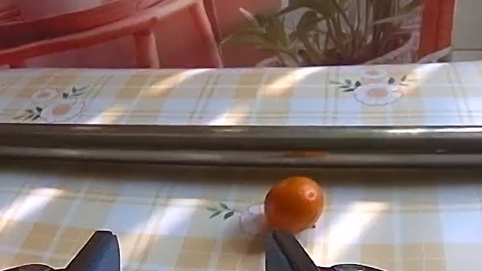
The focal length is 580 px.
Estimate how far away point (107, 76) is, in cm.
54.9
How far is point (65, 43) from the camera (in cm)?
77.5
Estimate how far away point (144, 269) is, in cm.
33.0
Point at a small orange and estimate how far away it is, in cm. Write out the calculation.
Location: (294, 203)
Endpoints: (265, 197), (322, 210)
Size in pixels = √((322 − 265)² + (210 − 197)²) = 58 px
Physical size ≈ 3.4 cm
Depth = focal length × physical size ÷ size in pixels = 580 × 3.4 ÷ 58 = 34.0 cm
